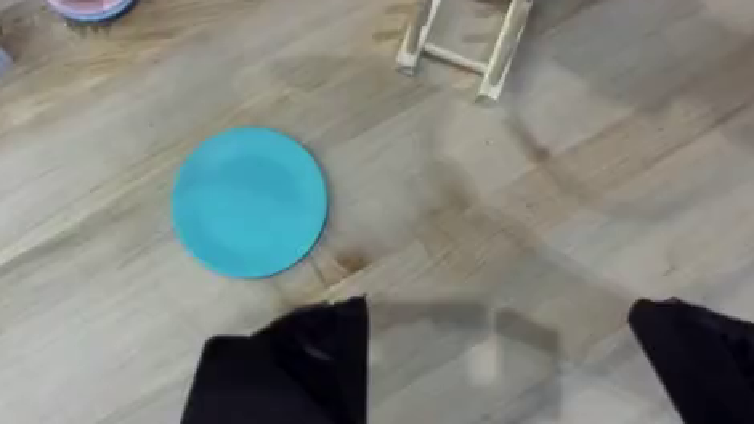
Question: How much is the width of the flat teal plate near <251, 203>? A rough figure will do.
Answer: The flat teal plate near <251, 203>: about 0.12 metres.

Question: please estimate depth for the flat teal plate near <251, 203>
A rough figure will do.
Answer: Maybe 0.44 metres.

